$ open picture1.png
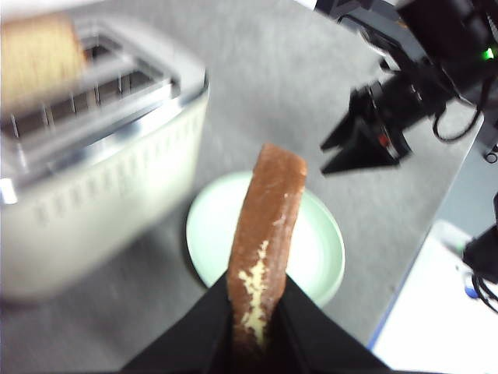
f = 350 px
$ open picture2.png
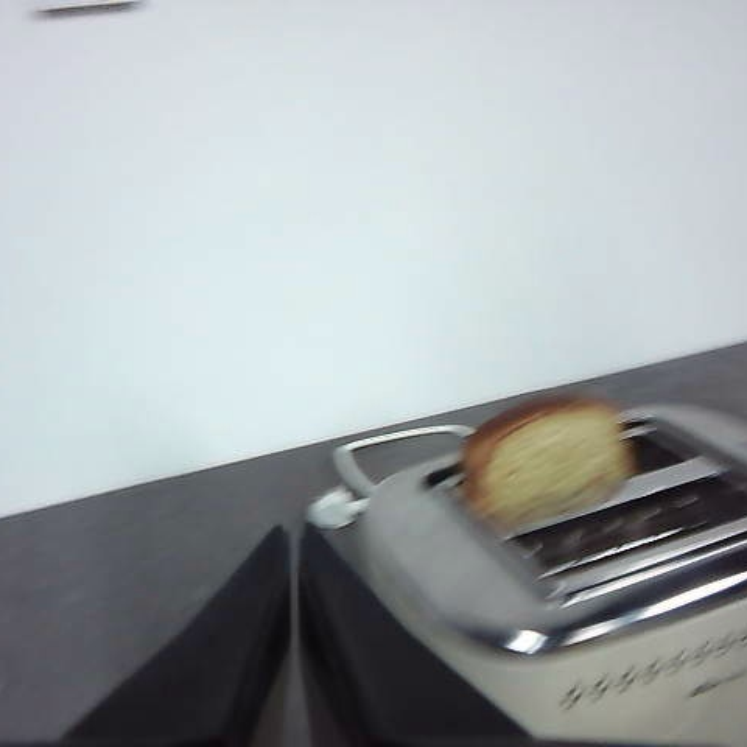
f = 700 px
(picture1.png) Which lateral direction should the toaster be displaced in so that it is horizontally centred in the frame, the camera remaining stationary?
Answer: right
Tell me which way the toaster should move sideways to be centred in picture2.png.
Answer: left
